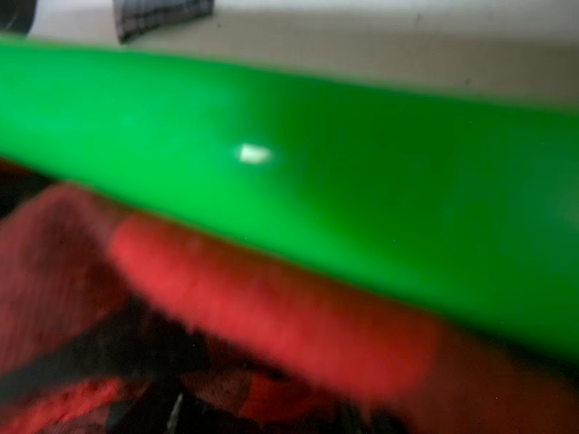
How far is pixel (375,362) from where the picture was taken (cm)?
6.7 cm

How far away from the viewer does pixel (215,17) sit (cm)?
13.1 cm

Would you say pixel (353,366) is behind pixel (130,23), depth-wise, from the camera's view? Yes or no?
No

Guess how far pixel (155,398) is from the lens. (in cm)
6.3 cm

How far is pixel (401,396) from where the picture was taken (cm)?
6.5 cm

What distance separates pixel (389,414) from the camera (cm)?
6.5 cm

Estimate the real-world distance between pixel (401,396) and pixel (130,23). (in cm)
21.4 cm

